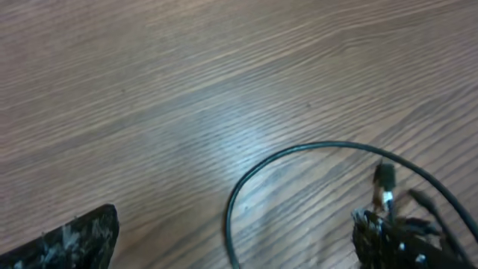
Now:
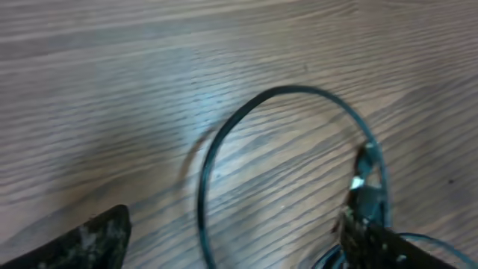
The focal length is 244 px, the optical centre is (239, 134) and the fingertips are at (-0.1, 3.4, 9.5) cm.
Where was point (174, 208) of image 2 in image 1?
[215, 238]
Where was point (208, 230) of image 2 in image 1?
[241, 256]
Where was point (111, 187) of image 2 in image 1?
[165, 225]
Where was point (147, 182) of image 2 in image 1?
[191, 219]
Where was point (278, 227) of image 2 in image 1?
[307, 247]
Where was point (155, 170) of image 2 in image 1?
[196, 208]
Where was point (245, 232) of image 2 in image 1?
[277, 255]
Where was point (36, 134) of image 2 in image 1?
[110, 192]
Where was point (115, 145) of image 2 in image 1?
[165, 192]
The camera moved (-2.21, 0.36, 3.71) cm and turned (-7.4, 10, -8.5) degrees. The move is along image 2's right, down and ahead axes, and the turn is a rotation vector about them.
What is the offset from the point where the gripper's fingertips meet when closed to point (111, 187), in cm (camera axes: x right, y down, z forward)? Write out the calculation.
In image 1: (165, 225)
Lens distortion: small
Without the rotation = (165, 225) rotated by (7.4, -10, 8.5) degrees = (108, 181)
Disparity in y = 181 - 187 = -6 px, too small to triangulate
Depth by eye ≈ 14.8 cm
Right of the camera = (x - centre x) * depth / focal length = (111 - 239) * 14.8 / 244 = -7.8 cm
Down from the camera = (y - centre y) * depth / focal length = (187 - 134) * 14.8 / 244 = 3.2 cm
Offset = (right, down, depth) - fingertips = (-7.8, 3.2, 14.8) - (-0.1, 3.4, 9.5) = (-7.7, -0.2, 5.3) cm
Between the fingers? no
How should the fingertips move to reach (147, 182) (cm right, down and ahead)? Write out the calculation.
In image 1: (191, 219)
Lens distortion: small
Without the rotation = (191, 219) rotated by (7.4, -10, 8.5) degrees = (137, 177)
Disparity in x = 137 - 147 = -10 px
Pixels from centre = 137 - 239 = -102 px
Depth = (focal length * move right - pixels from centre * move ahead) / disparity = (244 * (-2.21) - (-102) * 3.71) / (-10) = (-539.24 - (-378.42)) / (-10) = -160.82 / (-10) = 16.1 cm
Right of the camera = (x - centre x) * depth / focal length = (147 - 239) * 16.1 / 244 = -6.1 cm
Down from the camera = (y - centre y) * depth / focal length = (182 - 134) * 16.1 / 244 = 3.2 cm
Offset = (right, down, depth) - fingertips = (-6.1, 3.2, 16.1) - (-0.1, 3.4, 9.5) = (-6.0, -0.2, 6.6) cm
Between the fingers? no
